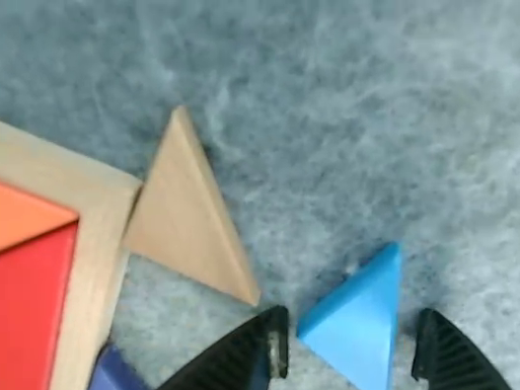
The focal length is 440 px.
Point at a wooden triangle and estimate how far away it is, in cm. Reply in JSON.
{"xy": [188, 222], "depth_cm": 9.8}
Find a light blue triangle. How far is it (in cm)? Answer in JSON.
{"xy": [358, 321], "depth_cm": 10.8}
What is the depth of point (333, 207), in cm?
10.5
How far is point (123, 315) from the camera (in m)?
0.12
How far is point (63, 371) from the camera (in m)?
0.12
